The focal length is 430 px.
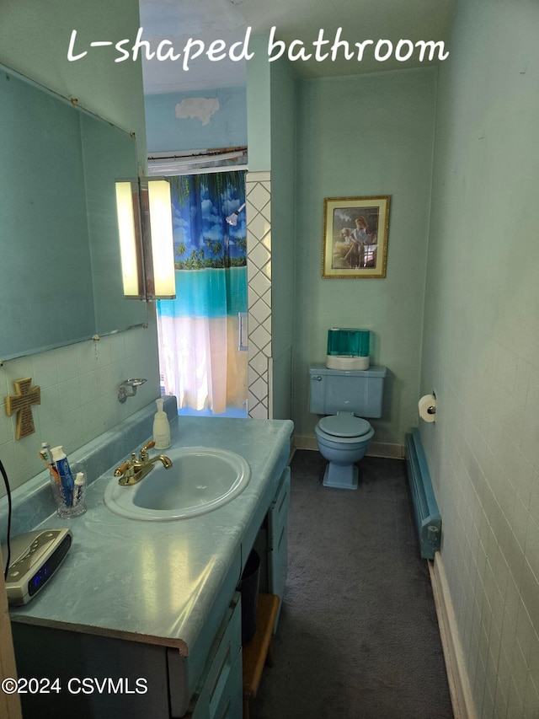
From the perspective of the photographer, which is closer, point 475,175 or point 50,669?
point 50,669

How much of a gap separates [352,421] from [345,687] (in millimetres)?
1602

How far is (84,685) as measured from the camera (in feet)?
2.86

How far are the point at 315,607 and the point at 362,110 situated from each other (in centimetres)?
298

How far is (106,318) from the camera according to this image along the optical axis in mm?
1479

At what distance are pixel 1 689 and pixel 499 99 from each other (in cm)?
173

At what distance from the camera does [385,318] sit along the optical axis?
10.3 ft

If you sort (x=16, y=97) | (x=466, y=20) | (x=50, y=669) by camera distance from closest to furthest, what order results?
(x=50, y=669) < (x=16, y=97) < (x=466, y=20)

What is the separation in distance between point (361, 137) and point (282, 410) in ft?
6.41

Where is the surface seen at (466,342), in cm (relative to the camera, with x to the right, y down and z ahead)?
(73, -6, 161)

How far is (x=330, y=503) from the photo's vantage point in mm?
2656

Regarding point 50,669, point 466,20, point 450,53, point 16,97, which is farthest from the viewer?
point 450,53

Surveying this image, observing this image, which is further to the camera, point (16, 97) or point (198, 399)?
point (198, 399)

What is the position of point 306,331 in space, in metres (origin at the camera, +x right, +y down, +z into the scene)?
(0.28, -0.21, 3.30)

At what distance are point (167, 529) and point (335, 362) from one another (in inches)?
85.1

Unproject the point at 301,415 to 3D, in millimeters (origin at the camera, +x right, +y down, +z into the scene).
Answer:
(255, 437, 3412)

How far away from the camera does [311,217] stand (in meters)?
3.15

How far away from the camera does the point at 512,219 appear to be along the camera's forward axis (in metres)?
1.13

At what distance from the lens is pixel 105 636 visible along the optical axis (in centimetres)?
81

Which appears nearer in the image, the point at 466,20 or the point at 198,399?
the point at 466,20

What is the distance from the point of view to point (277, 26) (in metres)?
2.36

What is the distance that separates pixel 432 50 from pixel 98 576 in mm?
3220

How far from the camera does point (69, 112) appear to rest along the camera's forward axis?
1.28 m
